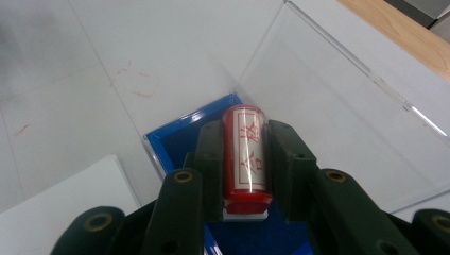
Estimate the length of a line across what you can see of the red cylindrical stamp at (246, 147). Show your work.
True size ≈ 4.5 cm
Edge pixels: (246, 105), (247, 212)
Apparent size = sqrt((247 - 246)^2 + (212 - 105)^2) = 107 px
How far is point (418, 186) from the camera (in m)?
0.189
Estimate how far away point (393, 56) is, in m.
0.262
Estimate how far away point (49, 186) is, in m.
0.173
